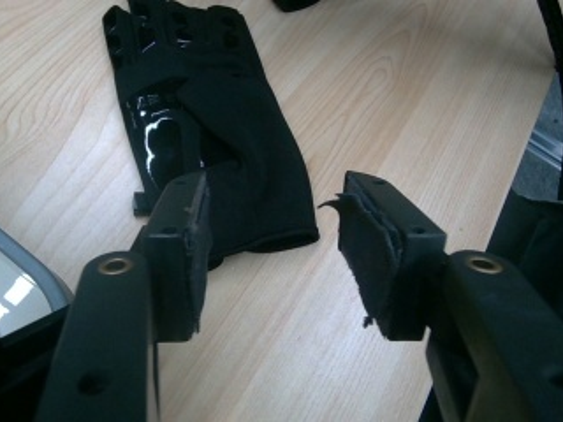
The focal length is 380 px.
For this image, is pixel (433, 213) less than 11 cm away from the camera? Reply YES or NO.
NO
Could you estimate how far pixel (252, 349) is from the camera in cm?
19.7 cm
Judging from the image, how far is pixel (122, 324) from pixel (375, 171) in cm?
21.9 cm
